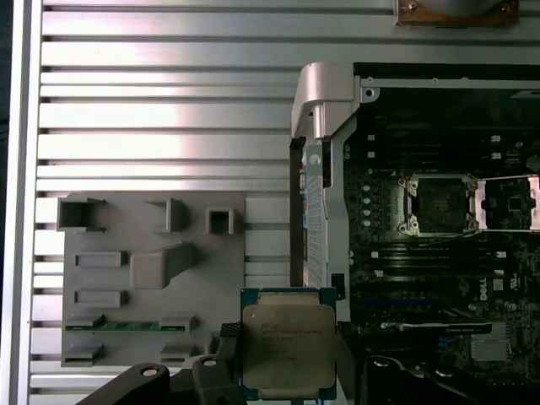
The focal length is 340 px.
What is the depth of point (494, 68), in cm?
25.3
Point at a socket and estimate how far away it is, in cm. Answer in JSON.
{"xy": [439, 205], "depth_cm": 39.6}
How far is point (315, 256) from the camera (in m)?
0.30
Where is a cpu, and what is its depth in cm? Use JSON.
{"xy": [288, 342], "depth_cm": 15.1}
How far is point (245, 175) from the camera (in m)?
0.42
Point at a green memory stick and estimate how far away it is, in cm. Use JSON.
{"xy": [127, 324], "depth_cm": 39.3}
